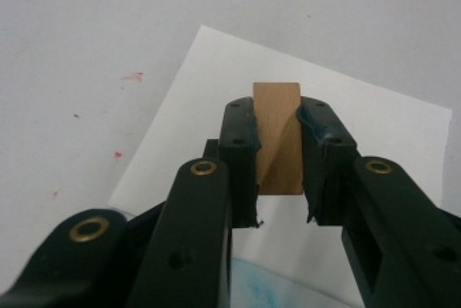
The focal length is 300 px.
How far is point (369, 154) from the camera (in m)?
0.149
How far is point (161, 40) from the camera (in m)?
0.167
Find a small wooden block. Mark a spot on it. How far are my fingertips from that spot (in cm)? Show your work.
Where the fingertips would meet: pixel (272, 130), depth ≈ 10.8 cm
Small wooden block: pixel (279, 125), depth ≈ 10.6 cm
Forward = object depth - fingertip depth = 10.6 - 10.8 = -0.2 cm
Right of the fingertips ≈ 0.2 cm
Down from the fingertips ≈ -0.2 cm
Total distance = √(forward² + right² + down²) = √((-0.2)² + 0.2² + (-0.2)²) = 0.3 cm
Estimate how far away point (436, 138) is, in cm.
15.2
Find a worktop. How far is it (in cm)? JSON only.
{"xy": [72, 40], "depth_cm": 16.7}
